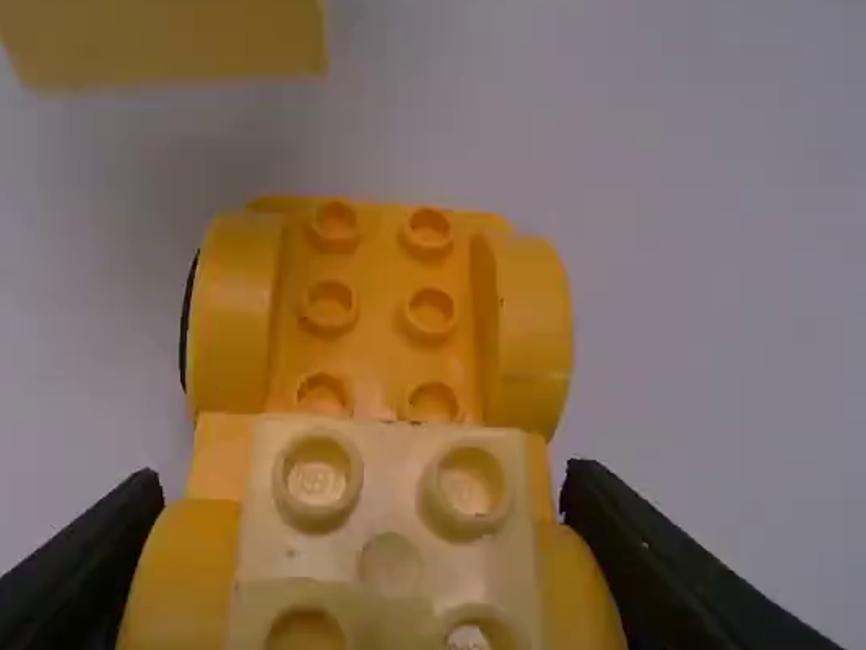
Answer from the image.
Give the straight-line distance between the pale yellow block at x=390, y=527 and the tool tip.
27 millimeters.
